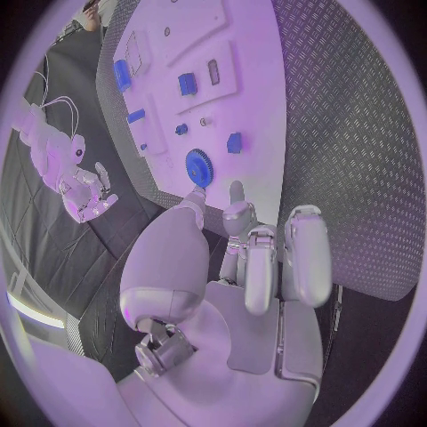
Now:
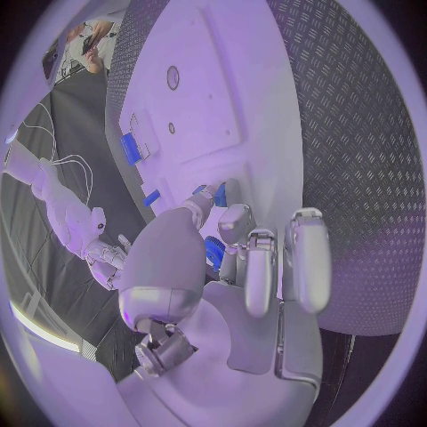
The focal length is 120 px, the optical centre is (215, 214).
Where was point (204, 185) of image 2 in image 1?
[189, 74]
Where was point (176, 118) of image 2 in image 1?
[172, 23]
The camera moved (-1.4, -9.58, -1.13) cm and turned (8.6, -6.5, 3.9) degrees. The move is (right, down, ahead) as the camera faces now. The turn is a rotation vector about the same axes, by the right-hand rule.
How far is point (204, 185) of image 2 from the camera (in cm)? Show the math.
In image 1: (189, 74)
Lens distortion: too large to triangulate
Depth ≈ 14.9 cm
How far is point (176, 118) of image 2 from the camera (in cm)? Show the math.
In image 1: (172, 23)
Lens distortion: too large to triangulate
Depth ≈ 12.1 cm
